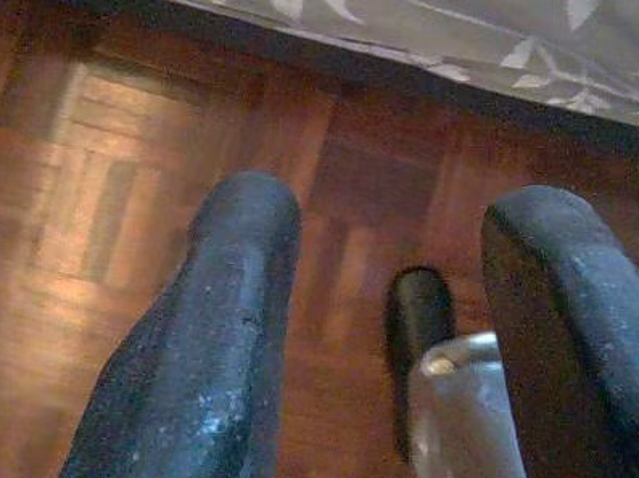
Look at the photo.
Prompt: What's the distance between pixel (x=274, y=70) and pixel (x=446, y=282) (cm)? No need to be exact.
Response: 28 cm

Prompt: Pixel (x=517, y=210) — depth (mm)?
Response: 94 mm

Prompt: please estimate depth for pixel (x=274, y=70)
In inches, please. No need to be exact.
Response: 26 in

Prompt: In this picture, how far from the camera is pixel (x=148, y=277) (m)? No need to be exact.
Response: 0.67 m

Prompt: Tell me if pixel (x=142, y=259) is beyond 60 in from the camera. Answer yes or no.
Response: no

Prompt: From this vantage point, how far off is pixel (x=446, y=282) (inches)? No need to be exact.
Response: 27 in

